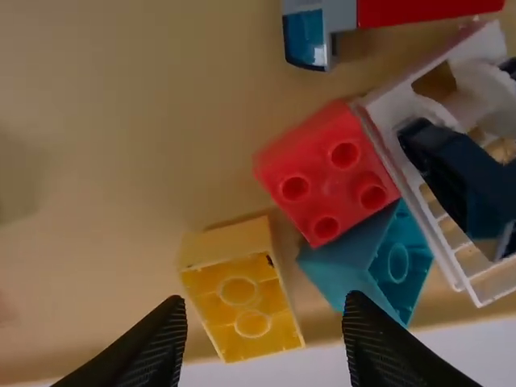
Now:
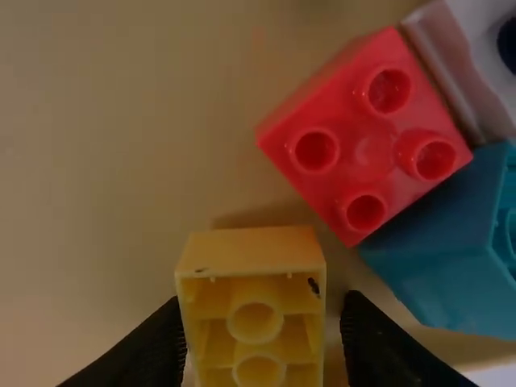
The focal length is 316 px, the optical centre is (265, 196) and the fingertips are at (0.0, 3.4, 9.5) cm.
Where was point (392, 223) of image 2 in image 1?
[342, 236]
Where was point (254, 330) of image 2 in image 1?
[241, 297]
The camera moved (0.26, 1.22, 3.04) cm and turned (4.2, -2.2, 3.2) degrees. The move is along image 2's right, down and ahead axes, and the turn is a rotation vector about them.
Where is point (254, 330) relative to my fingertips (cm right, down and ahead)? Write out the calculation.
Same point in image 1: (241, 297)
Lens distortion: small, but the point shifts too little to triangulate reliably
Depth ≈ 7.2 cm
Right of the camera = (x - centre x) × depth / focal length = (254 - 265) × 7.2 / 316 = -0.3 cm
Down from the camera = (y - centre y) × depth / focal length = (330 - 196) × 7.2 / 316 = 3.1 cm
From the fingertips = (right, down, depth) - fingertips = (-0.3, 3.1, 7.2) - (0.0, 3.4, 9.5) = (-0.3, -0.3, -2.3) cm
Between the fingers? maybe
